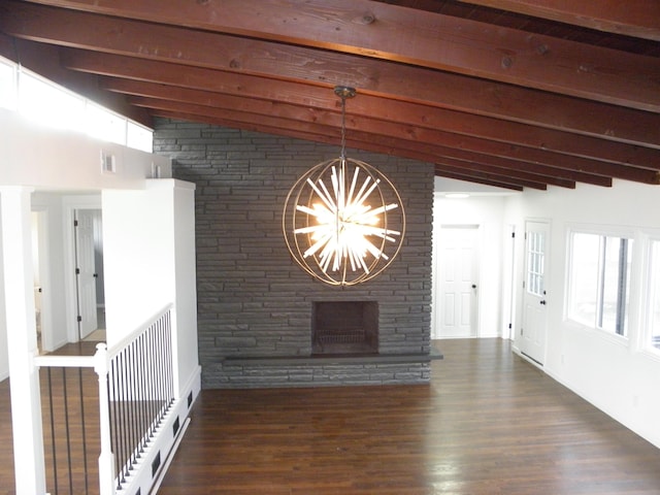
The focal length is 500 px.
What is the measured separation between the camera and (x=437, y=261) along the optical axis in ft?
24.8

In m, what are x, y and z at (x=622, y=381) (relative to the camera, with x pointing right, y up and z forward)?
(2.79, -1.27, 4.74)

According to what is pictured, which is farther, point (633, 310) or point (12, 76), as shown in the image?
point (633, 310)

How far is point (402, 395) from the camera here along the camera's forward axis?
5477mm

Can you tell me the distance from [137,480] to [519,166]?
425 cm

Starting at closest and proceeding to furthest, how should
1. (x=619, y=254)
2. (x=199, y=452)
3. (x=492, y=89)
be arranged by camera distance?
(x=492, y=89) → (x=199, y=452) → (x=619, y=254)

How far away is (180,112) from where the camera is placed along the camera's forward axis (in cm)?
510

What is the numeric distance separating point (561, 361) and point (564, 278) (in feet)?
3.20

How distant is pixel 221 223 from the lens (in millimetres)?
5625

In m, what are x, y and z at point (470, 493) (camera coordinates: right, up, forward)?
(1.02, -1.78, 3.59)

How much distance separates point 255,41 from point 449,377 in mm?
4592

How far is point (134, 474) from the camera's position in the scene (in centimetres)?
331

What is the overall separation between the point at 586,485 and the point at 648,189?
2.53 m

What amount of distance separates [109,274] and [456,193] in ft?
14.6

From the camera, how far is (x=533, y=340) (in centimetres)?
655

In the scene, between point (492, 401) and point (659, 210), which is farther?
point (492, 401)

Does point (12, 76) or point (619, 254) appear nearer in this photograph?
point (12, 76)

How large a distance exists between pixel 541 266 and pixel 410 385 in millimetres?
2391

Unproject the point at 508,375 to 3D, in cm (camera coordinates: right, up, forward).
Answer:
(217, -156, 603)

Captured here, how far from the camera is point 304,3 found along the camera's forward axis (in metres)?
2.11

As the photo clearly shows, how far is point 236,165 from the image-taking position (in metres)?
5.57

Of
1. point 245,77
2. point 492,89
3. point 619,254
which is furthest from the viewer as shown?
point 619,254

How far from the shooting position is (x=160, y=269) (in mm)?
4746
